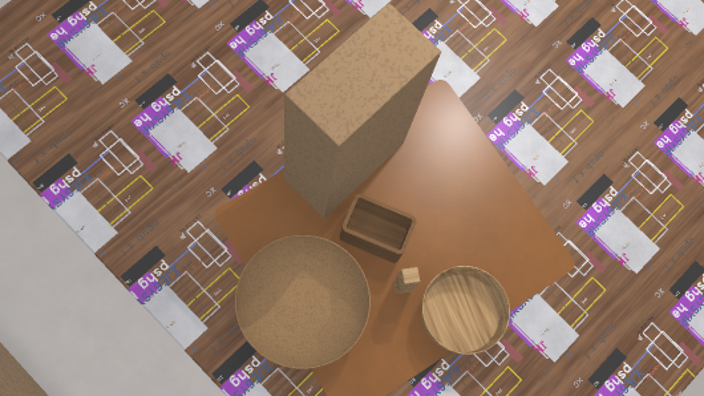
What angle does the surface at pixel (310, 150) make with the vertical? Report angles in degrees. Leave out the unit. 0
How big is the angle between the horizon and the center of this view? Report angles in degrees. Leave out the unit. 72
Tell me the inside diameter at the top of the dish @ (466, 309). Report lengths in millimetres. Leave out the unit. 99
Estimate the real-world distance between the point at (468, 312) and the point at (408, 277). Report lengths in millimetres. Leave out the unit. 101
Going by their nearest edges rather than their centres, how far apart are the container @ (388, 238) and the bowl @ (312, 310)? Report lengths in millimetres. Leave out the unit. 17
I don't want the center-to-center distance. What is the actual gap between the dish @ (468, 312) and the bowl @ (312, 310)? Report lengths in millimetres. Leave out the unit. 60
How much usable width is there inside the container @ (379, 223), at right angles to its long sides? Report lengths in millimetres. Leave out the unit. 40
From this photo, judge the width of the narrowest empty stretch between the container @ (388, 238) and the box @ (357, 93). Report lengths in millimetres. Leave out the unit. 13
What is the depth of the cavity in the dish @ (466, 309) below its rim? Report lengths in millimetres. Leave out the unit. 29
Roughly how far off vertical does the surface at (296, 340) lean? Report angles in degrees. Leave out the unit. 67
